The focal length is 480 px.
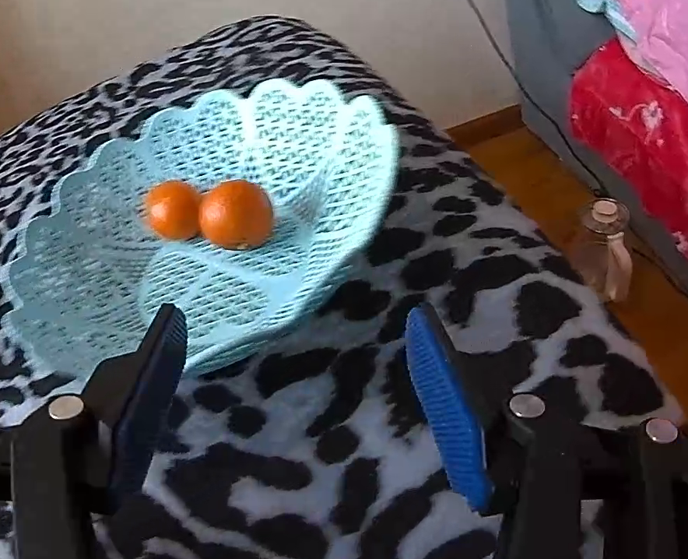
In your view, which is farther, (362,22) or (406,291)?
(362,22)

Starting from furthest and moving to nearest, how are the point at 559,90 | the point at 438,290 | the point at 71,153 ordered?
the point at 559,90
the point at 71,153
the point at 438,290

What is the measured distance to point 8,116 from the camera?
109.3 centimetres

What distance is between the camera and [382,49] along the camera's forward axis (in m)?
1.226

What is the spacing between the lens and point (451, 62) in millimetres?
1289

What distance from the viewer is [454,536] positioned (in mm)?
139

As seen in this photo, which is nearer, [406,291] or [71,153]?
[406,291]

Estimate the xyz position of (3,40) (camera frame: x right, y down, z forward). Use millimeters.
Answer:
(-925, -616, 938)

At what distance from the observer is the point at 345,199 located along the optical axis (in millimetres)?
251

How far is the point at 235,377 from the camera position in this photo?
0.688 ft

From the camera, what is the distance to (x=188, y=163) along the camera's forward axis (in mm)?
303

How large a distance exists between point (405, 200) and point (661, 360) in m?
0.859

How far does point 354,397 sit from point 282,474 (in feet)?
0.138

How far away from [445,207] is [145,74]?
1.495 feet

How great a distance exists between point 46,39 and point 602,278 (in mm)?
1492

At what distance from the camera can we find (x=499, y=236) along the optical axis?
0.227 m

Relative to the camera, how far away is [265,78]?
40.8 cm

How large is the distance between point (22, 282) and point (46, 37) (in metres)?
1.174

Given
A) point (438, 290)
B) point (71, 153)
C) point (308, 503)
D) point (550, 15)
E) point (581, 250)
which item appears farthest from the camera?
point (550, 15)

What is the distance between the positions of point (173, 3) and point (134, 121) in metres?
0.843

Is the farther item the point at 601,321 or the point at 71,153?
the point at 71,153

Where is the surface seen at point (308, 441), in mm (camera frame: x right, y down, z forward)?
(-12, 64, 181)

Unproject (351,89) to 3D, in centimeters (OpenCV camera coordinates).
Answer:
(0.8, -14.7, 35.3)
